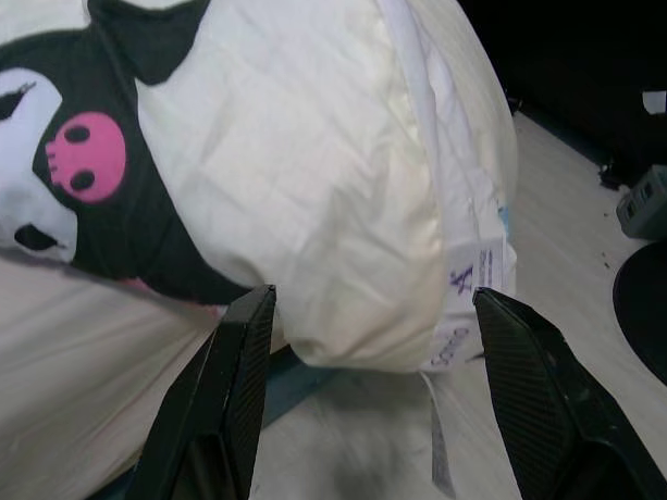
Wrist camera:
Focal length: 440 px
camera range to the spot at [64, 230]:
0.20 m
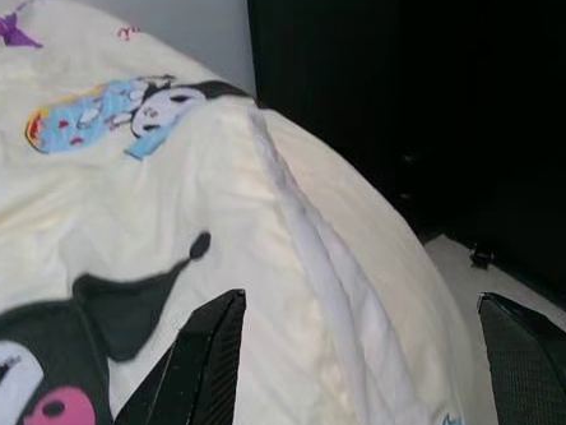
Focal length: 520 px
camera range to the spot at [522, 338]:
0.09 m
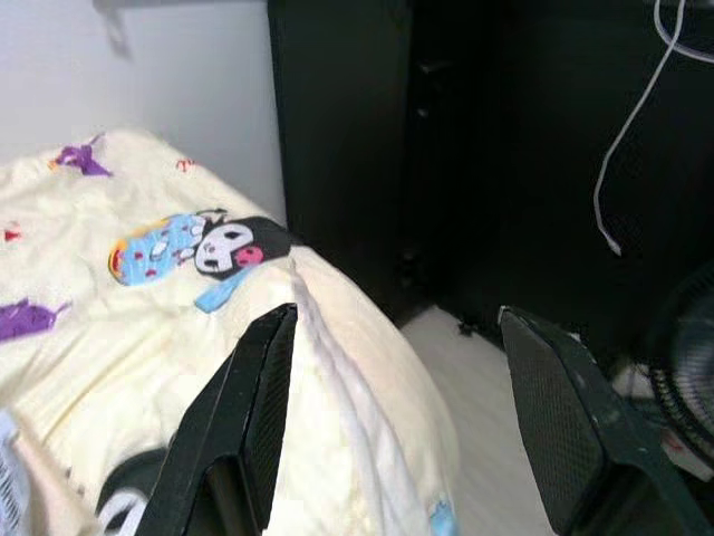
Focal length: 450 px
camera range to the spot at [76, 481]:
0.35 m
